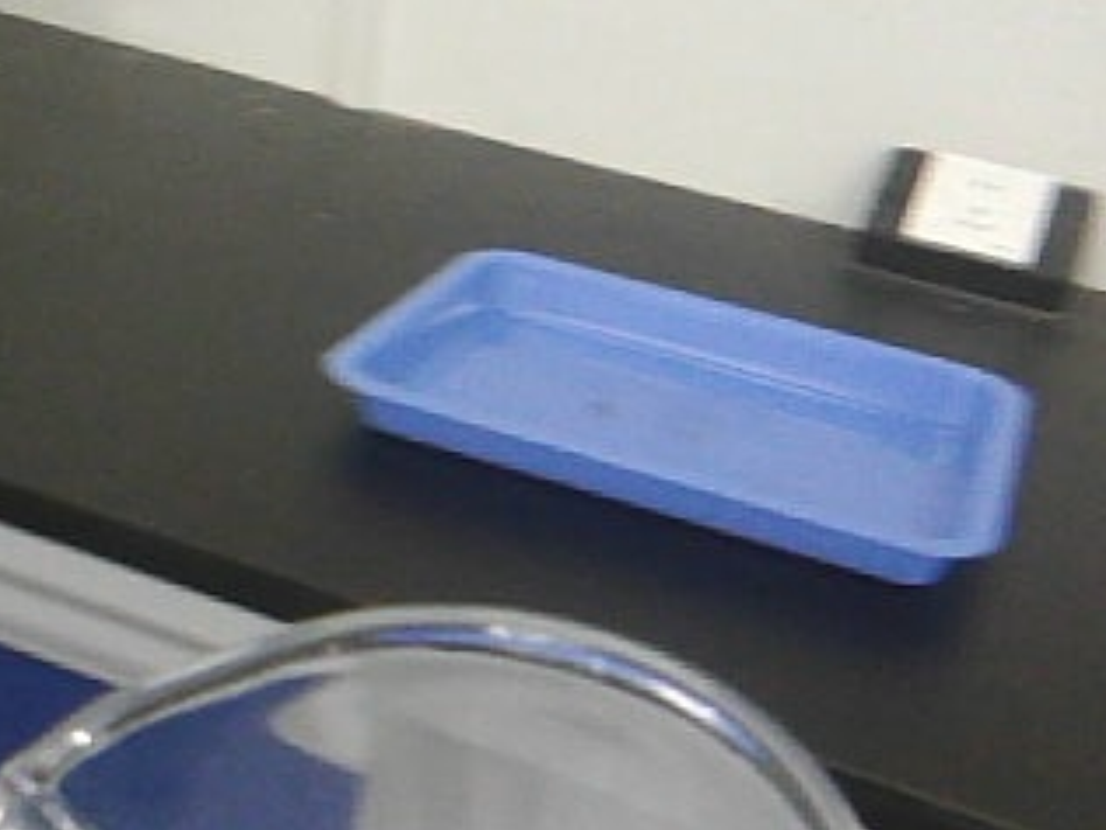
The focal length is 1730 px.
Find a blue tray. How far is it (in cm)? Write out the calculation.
Position in the image: (820, 443)
Opposite edges: (368, 324), (1014, 496)
Size in pixels = sqrt((1014 - 368)^2 + (496 - 324)^2) = 669 px
Actual size: about 33.7 cm
Distance = focal length * actual size / size in pixels = 1730 * 33.7 / 669 = 87.1 cm
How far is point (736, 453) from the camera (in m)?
0.90
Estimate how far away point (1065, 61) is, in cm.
122.3
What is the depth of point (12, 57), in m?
1.41
